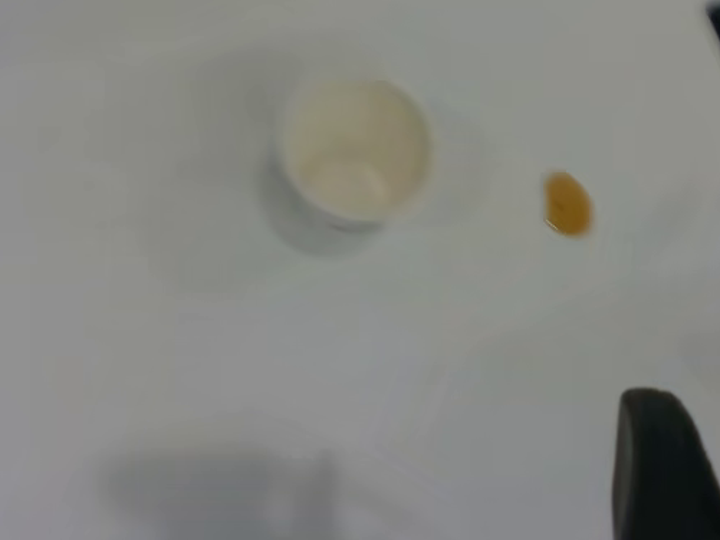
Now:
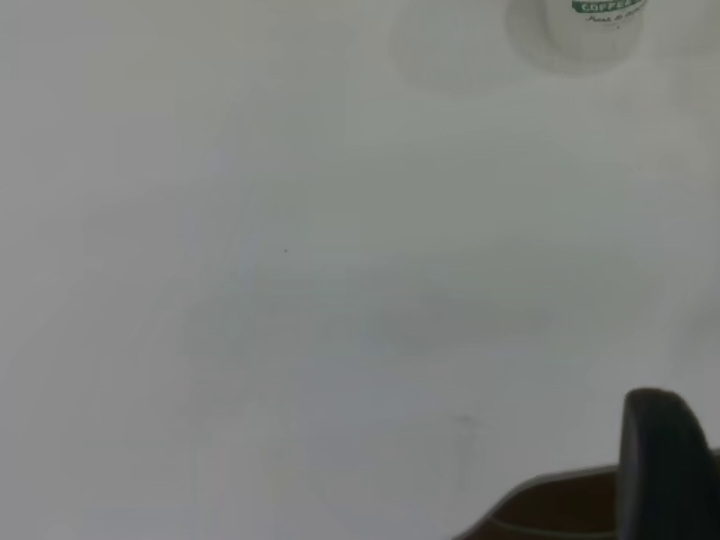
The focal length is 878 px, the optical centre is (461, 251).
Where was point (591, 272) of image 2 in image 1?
[355, 467]
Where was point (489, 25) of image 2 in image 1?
[232, 205]
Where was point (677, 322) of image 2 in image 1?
[431, 504]
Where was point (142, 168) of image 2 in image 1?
out of view
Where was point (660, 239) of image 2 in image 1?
[413, 424]
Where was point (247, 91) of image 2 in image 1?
out of view
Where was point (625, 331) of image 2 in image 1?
[388, 520]
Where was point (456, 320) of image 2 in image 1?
[235, 539]
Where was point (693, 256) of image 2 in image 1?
[441, 437]
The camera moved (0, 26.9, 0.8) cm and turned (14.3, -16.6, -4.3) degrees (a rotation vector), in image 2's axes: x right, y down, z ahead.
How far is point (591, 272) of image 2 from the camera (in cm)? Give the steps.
In image 1: (355, 467)
Lens distortion: small
Without the rotation = (355, 467) rotated by (-14.3, 16.6, 4.3) degrees = (588, 723)
Parallax in y = 723 - 272 = 451 px
Pixels from centre = 723 - 251 = 472 px
Depth = (focal length * move down - pixels from centre * move ahead) / parallax = (878 * 26.9 - 472 * 0.8) / 451 = (23618.2 - 377.6) / 451 = 23240.6 / 451 = 51.5 cm
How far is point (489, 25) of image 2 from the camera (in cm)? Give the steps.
In image 1: (232, 205)
Lens distortion: small
Without the rotation = (232, 205) rotated by (-14.3, 16.6, 4.3) degrees = (487, 418)
Parallax in y = 418 - 25 = 393 px
Pixels from centre = 418 - 251 = 167 px
Depth = (focal length * move down - pixels from centre * move ahead) / parallax = (878 * 26.9 - 167 * 0.8) / 393 = (23618.2 - 133.6) / 393 = 23484.6 / 393 = 59.8 cm
